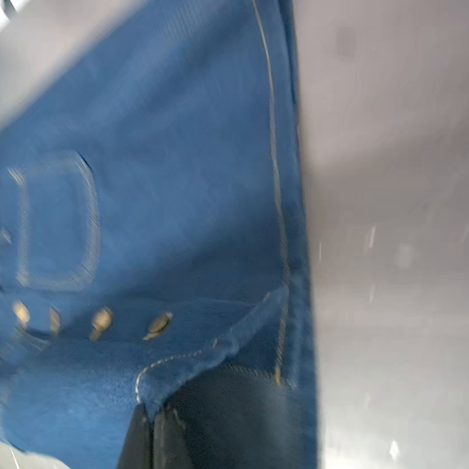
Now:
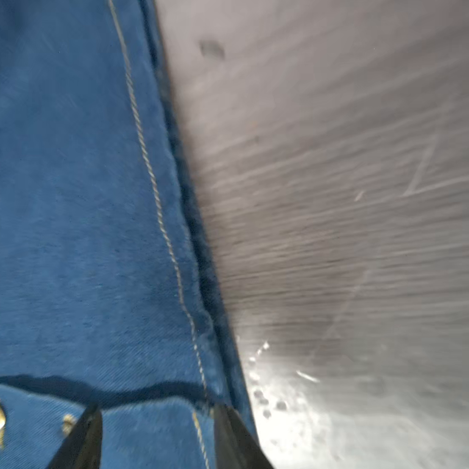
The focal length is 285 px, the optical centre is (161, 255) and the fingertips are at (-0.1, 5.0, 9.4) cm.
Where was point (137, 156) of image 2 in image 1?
[267, 153]
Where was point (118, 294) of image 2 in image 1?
[232, 245]
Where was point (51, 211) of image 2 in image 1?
[190, 185]
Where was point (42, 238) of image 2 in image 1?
[179, 203]
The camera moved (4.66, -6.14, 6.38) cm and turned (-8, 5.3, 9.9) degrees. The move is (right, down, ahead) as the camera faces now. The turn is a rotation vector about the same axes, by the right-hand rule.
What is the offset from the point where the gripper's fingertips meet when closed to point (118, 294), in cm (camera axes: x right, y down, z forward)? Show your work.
In image 1: (232, 245)
Lens distortion: small
Corrected for the turn = (232, 245) rotated by (8, -5.3, -9.9) degrees = (199, 196)
Shift in y = 196 − 294 = -98 px
Pixels from centre = 196 − 255 = -59 px
Depth = (focal length × move down − pixels from centre × move ahead) ÷ shift = (285 × (-6.14) − (-59) × 6.38) ÷ (-98) = (-1749.9 − (-376.42)) ÷ (-98) = -1373.48 ÷ (-98) = 14.0 cm
Right of the camera = (x − centre x) × depth ÷ focal length = (118 − 161) × 14.0 ÷ 285 = -2.1 cm
Down from the camera = (y − centre y) × depth ÷ focal length = (294 − 255) × 14.0 ÷ 285 = 1.9 cm
Offset = (right, down, depth) − fingertips = (-2.1, 1.9, 14.0) − (-0.1, 5.0, 9.4) = (-2.0, -3.1, 4.6) cm
If I closed now, would that point be between the fingertips? no
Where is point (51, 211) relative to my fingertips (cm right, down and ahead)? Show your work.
In image 1: (190, 185)
Lens distortion: small
Corrected for the turn = (190, 185) rotated by (8, -5.3, -9.9) degrees = (148, 140)
Shift in x = 148 − 51 = 97 px
Pixels from centre = 148 − 161 = -13 px
Depth = (focal length × move right − pixels from centre × move ahead) ÷ shift = (285 × 4.66 − (-13) × 6.38) ÷ 97 = (1328.1 − (-82.94)) ÷ 97 = 1411.04 ÷ 97 = 14.5 cm
Right of the camera = (x − centre x) × depth ÷ focal length = (51 − 161) × 14.5 ÷ 285 = -5.6 cm
Down from the camera = (y − centre y) × depth ÷ focal length = (211 − 255) × 14.5 ÷ 285 = -2.2 cm
Offset = (right, down, depth) − fingertips = (-5.6, -2.2, 14.5) − (-0.1, 5.0, 9.4) = (-5.5, -7.2, 5.1) cm
If I closed now, would that point be between the fingertips? no
